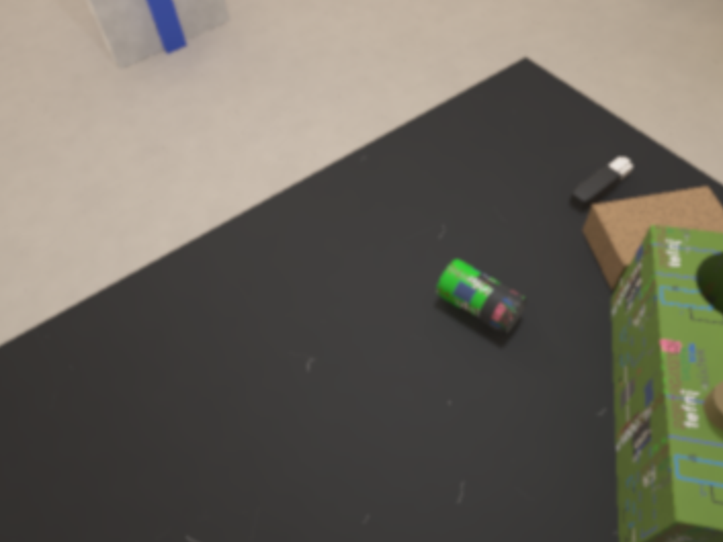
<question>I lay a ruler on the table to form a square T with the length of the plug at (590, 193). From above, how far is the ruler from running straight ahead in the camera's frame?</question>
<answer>40°.</answer>
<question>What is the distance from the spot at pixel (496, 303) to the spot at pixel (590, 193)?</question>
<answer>13cm.</answer>
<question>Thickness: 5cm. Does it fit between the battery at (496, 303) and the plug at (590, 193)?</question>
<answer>Yes.</answer>
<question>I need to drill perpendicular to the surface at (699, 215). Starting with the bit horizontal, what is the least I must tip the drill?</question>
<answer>90°.</answer>
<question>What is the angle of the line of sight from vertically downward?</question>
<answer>35°.</answer>
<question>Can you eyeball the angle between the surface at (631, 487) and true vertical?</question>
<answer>0°.</answer>
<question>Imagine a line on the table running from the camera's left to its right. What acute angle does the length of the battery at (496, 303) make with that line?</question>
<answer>39°.</answer>
